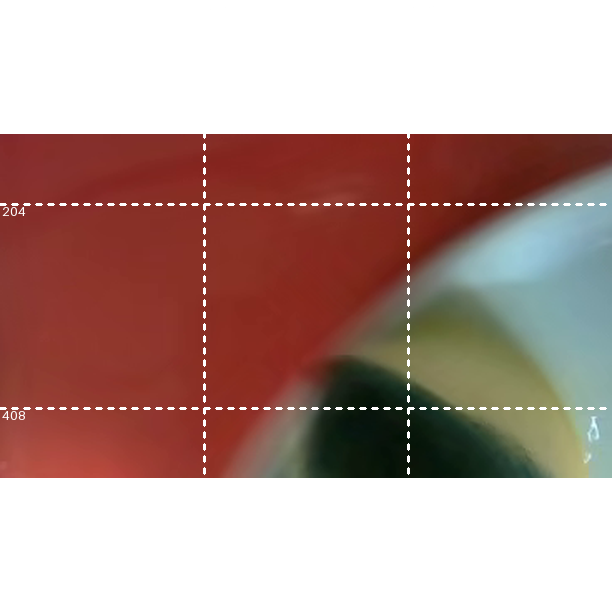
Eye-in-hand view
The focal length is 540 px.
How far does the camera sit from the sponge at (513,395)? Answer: 9.4 centimetres
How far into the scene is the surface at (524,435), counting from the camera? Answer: 9.5 centimetres
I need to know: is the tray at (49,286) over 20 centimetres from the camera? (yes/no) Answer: no
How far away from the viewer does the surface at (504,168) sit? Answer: 8.6 centimetres
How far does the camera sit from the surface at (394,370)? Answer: 9.5 centimetres
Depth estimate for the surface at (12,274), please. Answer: 9.8 centimetres
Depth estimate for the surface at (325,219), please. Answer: 9.1 centimetres
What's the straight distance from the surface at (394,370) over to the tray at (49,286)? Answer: 6.2 centimetres
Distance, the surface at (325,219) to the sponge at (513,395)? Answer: 4.6 centimetres
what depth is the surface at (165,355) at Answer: 9.8 centimetres
